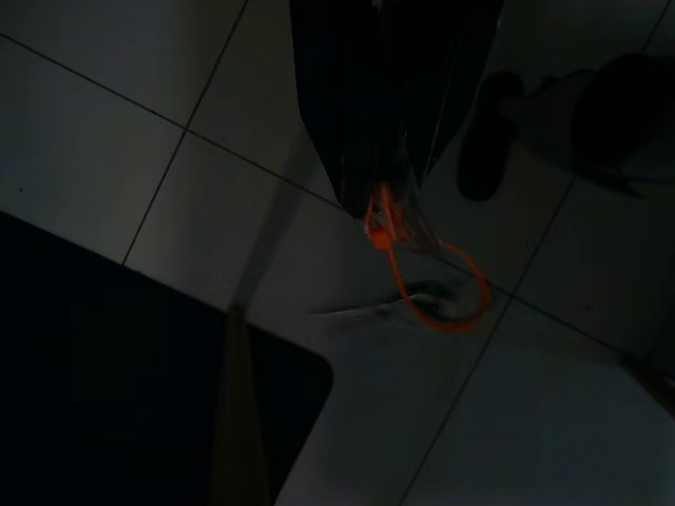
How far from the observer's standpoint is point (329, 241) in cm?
70.3

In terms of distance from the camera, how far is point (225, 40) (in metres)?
0.729

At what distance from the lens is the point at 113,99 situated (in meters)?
0.729

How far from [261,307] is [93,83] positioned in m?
0.486

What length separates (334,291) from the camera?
70.2 centimetres

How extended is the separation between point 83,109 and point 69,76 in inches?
2.39

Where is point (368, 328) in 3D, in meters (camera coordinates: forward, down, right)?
(0.704, 0.132, 0.051)

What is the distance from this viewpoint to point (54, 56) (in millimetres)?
736

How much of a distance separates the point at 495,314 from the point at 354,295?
232mm

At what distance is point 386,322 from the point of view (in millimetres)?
703

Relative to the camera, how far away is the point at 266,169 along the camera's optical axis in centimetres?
70.7

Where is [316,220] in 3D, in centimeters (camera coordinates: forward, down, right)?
(70.3, -4.5, -3.4)

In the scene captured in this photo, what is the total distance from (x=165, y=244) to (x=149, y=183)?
0.332 ft

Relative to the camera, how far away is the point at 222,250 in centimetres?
70.5

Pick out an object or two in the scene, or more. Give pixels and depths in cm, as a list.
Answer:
- keys [426,279]: 70.2 cm
